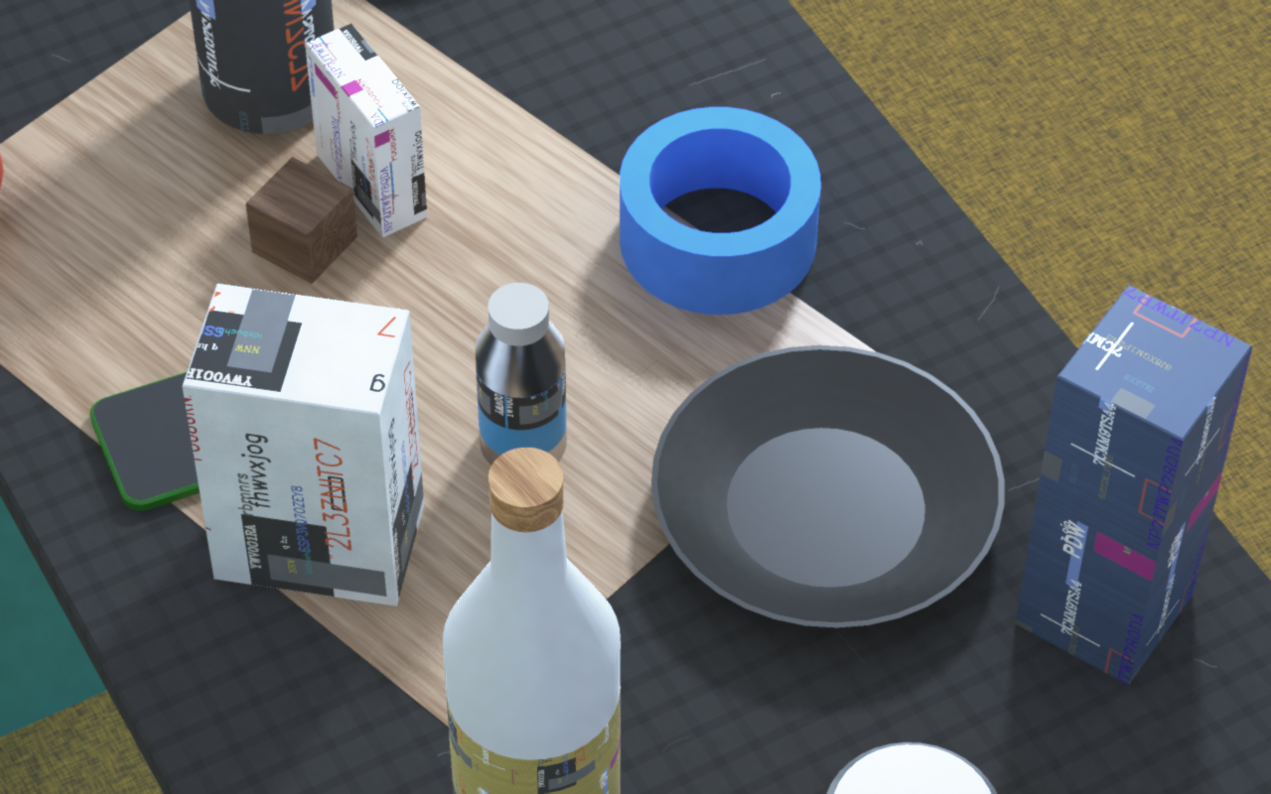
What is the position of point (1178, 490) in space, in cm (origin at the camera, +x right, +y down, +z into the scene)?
(24.8, 4.3, 149.2)

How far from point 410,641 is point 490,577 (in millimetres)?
272

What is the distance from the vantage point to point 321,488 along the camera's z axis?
1564mm

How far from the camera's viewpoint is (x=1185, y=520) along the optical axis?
5.043 feet

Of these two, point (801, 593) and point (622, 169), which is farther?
point (622, 169)

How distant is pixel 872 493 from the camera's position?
1673 millimetres

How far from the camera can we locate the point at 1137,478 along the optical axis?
1490 mm

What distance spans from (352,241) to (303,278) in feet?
0.120

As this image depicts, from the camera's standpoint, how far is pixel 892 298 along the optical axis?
5.776 ft

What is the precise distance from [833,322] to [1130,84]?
1453 mm

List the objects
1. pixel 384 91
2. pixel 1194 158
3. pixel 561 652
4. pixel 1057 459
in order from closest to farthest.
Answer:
pixel 561 652 → pixel 1057 459 → pixel 384 91 → pixel 1194 158

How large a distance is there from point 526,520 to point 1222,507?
5.283ft

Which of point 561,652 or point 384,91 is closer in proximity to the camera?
point 561,652

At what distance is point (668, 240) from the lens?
5.645 ft

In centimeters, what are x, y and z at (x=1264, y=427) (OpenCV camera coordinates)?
(55.3, 2.7, 287.3)

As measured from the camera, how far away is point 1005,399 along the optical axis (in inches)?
67.62

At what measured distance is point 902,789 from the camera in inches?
60.14
